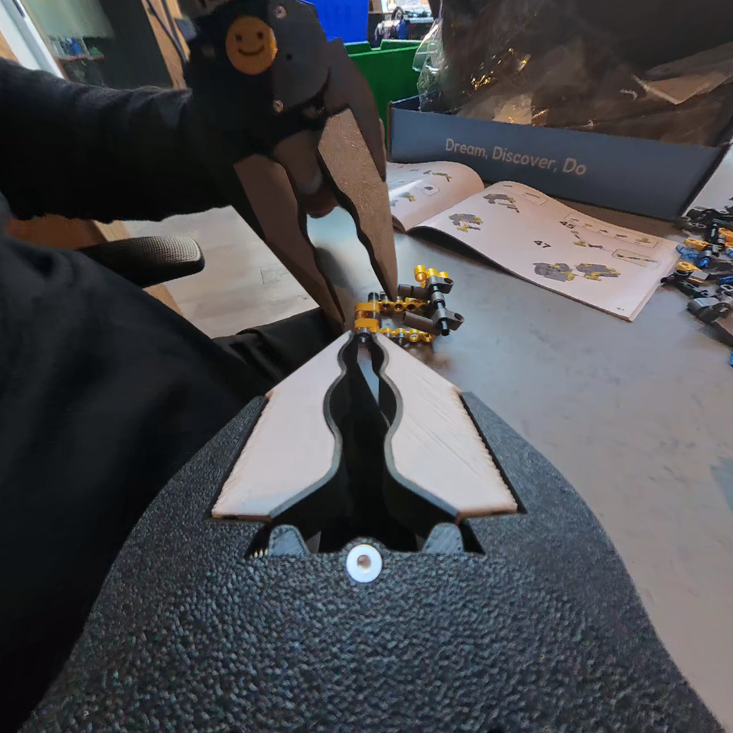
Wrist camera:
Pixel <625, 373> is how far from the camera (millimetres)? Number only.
163
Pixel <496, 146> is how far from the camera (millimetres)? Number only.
320
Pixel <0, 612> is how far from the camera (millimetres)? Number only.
77
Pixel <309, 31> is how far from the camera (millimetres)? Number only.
154
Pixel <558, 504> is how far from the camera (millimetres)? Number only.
65
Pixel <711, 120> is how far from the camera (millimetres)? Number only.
235
